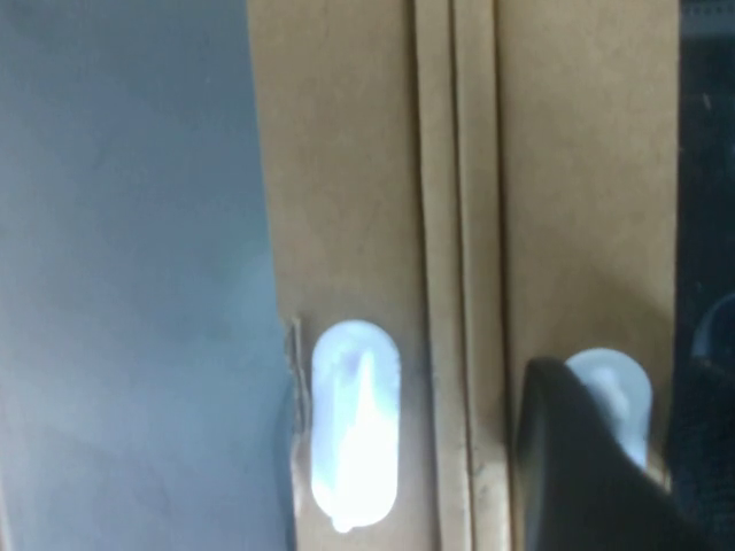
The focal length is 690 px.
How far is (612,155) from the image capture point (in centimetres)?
11.1

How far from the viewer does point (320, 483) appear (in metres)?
0.134

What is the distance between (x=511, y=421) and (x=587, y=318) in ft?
0.076

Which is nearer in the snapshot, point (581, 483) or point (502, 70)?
point (581, 483)

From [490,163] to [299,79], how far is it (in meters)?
0.035

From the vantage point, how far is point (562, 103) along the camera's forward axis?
0.362 ft

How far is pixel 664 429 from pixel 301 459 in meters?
0.066

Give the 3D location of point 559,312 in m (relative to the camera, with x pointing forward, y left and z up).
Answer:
(0.118, -0.034, -0.005)

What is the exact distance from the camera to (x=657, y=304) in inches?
4.52

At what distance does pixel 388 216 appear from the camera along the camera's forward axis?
12.1 cm

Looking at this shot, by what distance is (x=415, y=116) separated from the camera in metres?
0.116

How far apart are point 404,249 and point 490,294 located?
0.055ft

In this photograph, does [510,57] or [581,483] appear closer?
[581,483]

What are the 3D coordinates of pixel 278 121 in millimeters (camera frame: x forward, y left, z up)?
(121, 14, 28)

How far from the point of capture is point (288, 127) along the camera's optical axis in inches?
4.76

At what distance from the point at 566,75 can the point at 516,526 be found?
0.075 meters

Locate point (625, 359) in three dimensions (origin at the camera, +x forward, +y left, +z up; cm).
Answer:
(11.6, -4.4, -1.3)

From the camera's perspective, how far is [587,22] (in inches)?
4.22

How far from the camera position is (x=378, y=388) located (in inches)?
4.99

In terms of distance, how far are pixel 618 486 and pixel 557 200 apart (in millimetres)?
55
